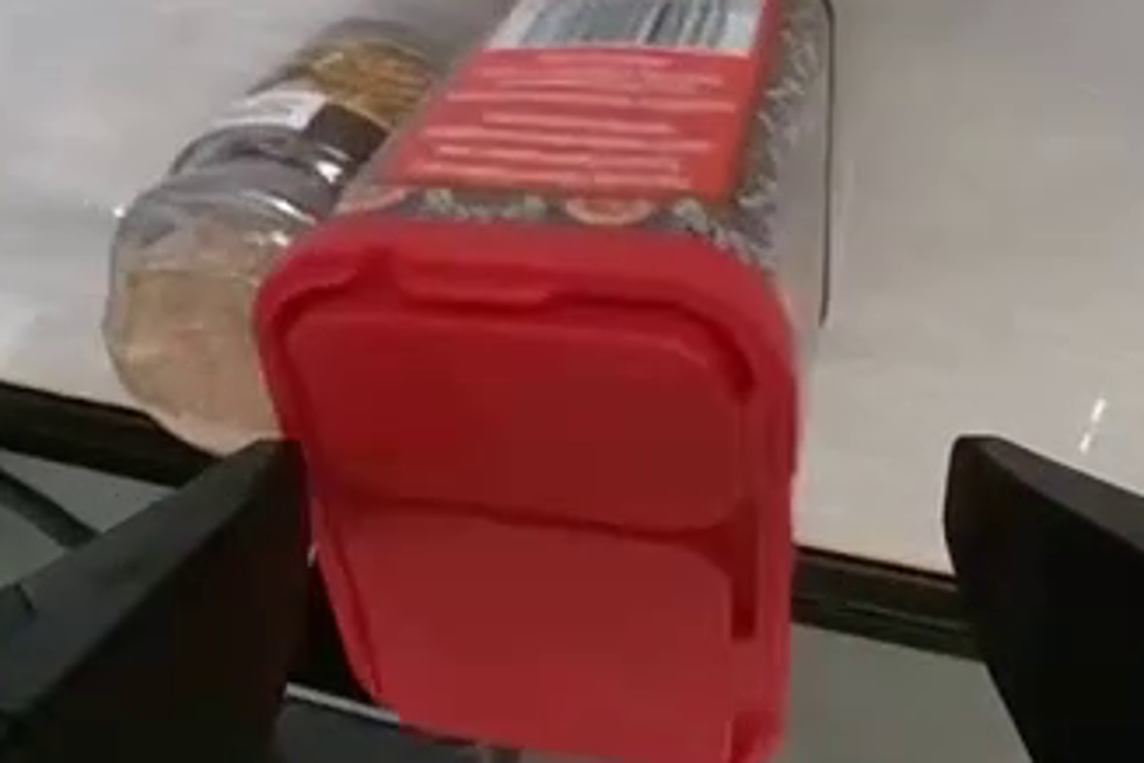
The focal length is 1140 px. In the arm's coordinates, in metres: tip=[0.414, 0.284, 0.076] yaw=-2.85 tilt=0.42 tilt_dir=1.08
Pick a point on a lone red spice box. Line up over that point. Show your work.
Lone red spice box: pixel (558, 414)
Where the gripper would land: (642, 481)
Error right in the picture ~ -0.006 m
Error up in the picture ~ 0.014 m
Picture right, in the arm's axes = (cos(yaw), sin(yaw)) = (cos(-2.85), sin(-2.85)) = (-0.958, -0.287)
Picture up, in the arm's axes = (-sin(yaw), cos(yaw)) = (0.287, -0.958)
Move = error right * picture right + error up * picture up = -0.006 * (-0.958, -0.287) + 0.014 * (0.287, -0.958) = (0.010, -0.012) m
New position = tip + move = (0.414, 0.284) + (0.010, -0.012) = (0.424, 0.272) m
Length of the move = sqrt(0.010**2 + (-0.012)**2) = 0.016 m
Already lined up (within 0.02 m)? 0.016 < 0.02, so yes
